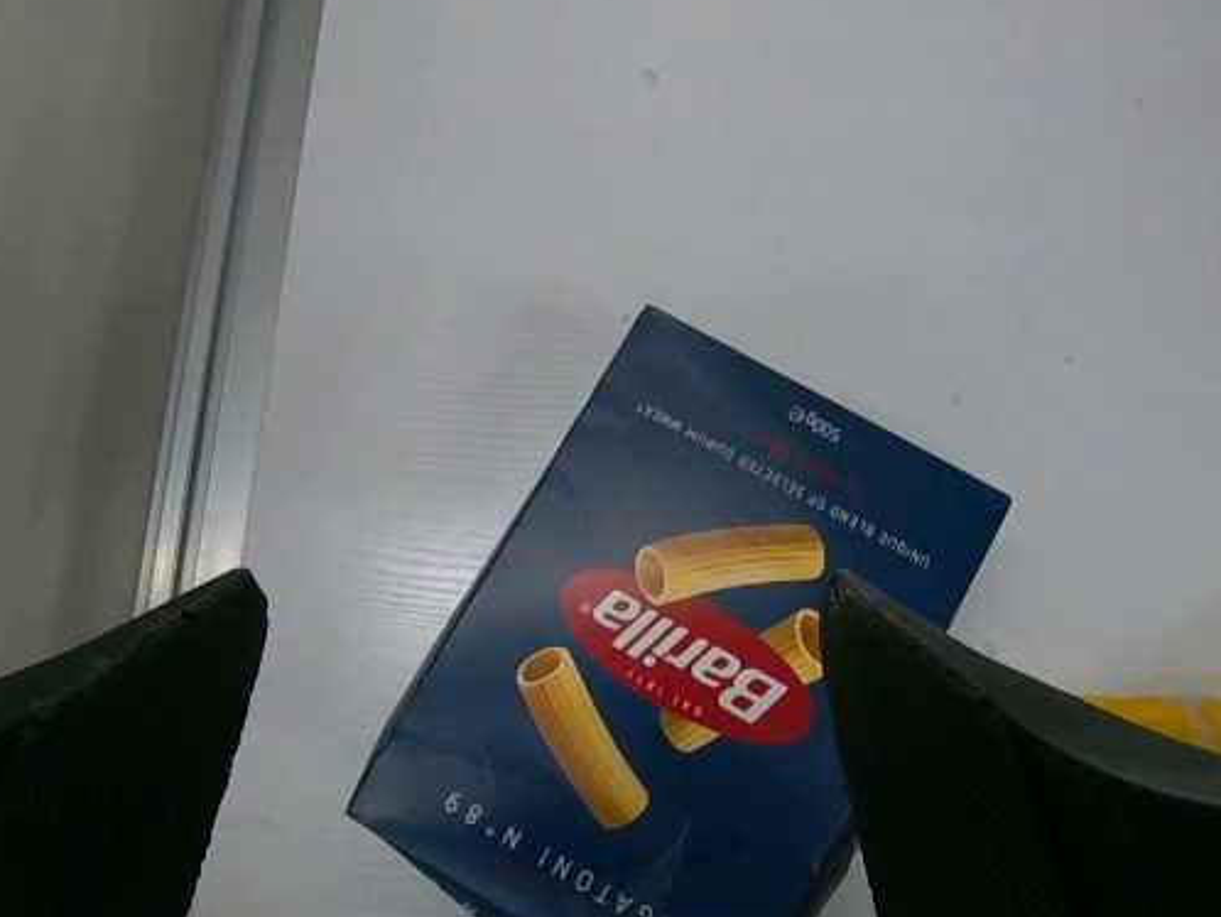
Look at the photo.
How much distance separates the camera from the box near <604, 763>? roughly 30 cm
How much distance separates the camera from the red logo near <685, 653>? roughly 30 cm
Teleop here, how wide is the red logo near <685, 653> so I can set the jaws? roughly 4 cm
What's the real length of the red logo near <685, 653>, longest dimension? roughly 9 cm
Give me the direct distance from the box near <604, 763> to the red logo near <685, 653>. roughly 4 cm
